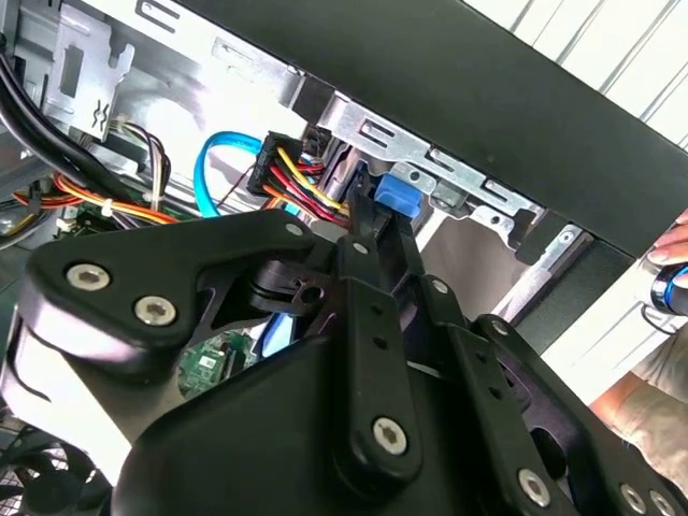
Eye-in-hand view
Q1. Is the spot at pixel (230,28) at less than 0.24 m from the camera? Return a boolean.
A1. true

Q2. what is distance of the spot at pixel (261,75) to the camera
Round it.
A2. I'd estimate 12 cm.

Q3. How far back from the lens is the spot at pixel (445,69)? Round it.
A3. It's roughly 12 cm from the lens.

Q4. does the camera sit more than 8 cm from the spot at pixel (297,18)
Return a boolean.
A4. true

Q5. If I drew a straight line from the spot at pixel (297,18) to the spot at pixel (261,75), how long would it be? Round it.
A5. The distance is about 2 cm.

